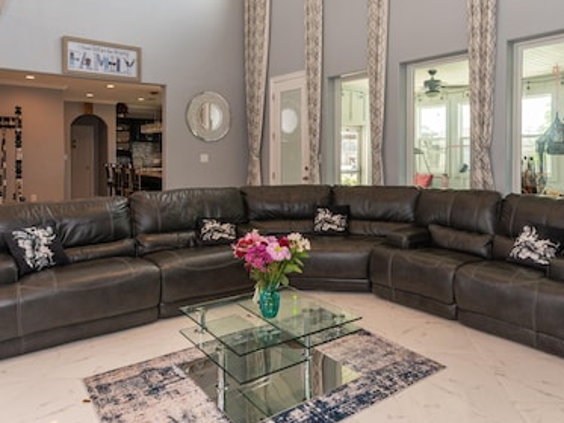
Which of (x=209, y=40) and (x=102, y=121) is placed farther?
(x=102, y=121)

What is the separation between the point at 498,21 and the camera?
3999 mm

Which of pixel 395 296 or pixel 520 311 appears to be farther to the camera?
pixel 395 296

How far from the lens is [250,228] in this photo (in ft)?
15.3

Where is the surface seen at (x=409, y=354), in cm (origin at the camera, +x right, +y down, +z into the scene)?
(83, 92, 300)

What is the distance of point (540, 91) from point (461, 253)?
166 centimetres

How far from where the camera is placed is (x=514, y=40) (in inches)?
155

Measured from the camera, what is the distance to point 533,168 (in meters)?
4.08

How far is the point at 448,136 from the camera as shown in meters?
4.80

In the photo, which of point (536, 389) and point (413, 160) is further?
point (413, 160)

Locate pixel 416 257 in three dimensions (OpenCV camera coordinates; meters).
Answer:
(1.11, 0.37, 3.71)

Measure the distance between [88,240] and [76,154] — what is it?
27.1ft

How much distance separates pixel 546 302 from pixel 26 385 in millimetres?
3153

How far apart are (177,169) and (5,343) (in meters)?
3.84

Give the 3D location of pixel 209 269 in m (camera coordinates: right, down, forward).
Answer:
(-0.58, 0.46, 3.83)

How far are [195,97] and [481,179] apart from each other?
4.20 m

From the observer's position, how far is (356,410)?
94.5 inches

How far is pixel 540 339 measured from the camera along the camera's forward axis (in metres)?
2.93

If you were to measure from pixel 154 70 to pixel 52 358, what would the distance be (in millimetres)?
4276

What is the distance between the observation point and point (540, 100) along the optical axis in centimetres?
395

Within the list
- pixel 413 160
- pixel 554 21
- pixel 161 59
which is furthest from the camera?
pixel 161 59

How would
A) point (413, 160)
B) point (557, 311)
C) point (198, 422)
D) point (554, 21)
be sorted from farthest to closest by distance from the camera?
point (413, 160) → point (554, 21) → point (557, 311) → point (198, 422)

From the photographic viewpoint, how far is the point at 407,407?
2409mm
